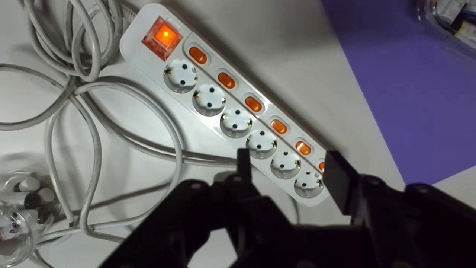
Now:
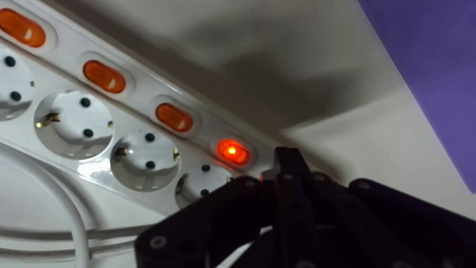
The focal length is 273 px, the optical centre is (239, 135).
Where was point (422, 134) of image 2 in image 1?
[378, 145]
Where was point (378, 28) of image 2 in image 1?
[358, 78]
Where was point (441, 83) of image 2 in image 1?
[394, 117]
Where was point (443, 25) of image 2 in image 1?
[399, 83]
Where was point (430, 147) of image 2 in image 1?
[383, 155]
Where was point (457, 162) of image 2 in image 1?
[401, 169]
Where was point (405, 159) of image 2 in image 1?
[365, 158]
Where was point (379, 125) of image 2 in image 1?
[351, 133]
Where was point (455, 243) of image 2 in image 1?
on the gripper
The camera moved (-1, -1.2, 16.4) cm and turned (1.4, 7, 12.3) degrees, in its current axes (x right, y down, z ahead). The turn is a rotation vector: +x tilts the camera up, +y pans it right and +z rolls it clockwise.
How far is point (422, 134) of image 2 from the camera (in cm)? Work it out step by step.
Match in image 1: (378, 145)
Lens distortion: small
Without the rotation = (378, 145) rotated by (-1.4, -7, -12.3) degrees = (338, 126)
Shift in x = 338 - 422 = -84 px
Pixels from centre = 338 - 239 = 99 px
Depth = (focal length · move right - pixels from centre · move ahead) / shift = (273 · (-1) - 99 · 16.4) / (-84) = (-273 - 1623.6) / (-84) = -1896.6 / (-84) = 22.6 cm
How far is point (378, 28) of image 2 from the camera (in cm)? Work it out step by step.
Match in image 1: (358, 78)
Lens distortion: small
Without the rotation = (358, 78) rotated by (-1.4, -7, -12.3) degrees = (307, 68)
Shift in x = 307 - 378 = -71 px
Pixels from centre = 307 - 239 = 68 px
Depth = (focal length · move right - pixels from centre · move ahead) / shift = (273 · (-1) - 68 · 16.4) / (-71) = (-273 - 1115.2) / (-71) = -1388.2 / (-71) = 19.6 cm
